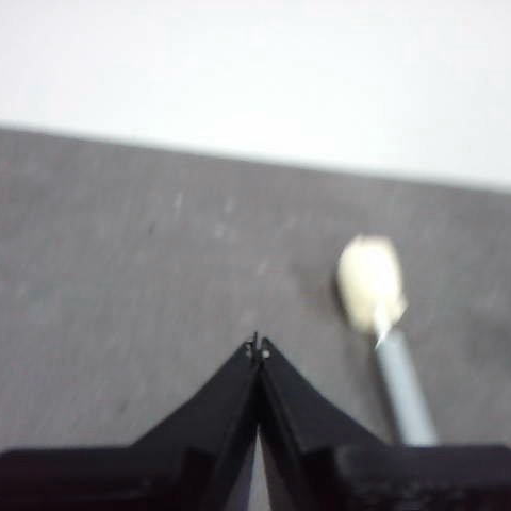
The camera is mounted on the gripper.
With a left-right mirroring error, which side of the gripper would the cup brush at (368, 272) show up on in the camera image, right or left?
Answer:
left
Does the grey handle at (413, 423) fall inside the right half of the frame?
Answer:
yes
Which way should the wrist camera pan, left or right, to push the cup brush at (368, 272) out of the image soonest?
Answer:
left
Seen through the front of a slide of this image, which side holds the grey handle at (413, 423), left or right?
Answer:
right
